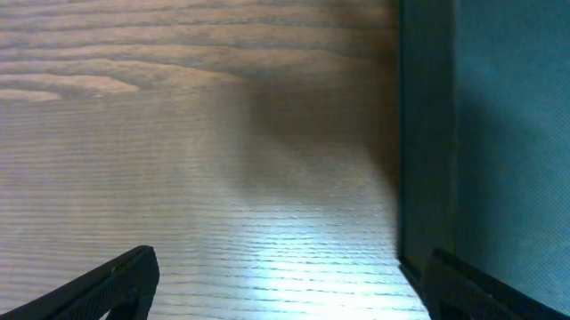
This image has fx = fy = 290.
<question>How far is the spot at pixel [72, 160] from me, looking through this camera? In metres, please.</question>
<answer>0.203 metres</answer>
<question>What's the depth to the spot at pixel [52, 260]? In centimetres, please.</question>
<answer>20.3 centimetres</answer>
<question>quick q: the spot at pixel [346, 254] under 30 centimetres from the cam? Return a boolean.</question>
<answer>true</answer>
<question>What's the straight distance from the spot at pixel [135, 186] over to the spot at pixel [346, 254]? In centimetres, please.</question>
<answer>14.7 centimetres</answer>
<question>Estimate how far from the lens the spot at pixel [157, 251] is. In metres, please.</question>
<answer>0.194 metres</answer>
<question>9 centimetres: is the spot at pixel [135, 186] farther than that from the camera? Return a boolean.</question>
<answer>true</answer>
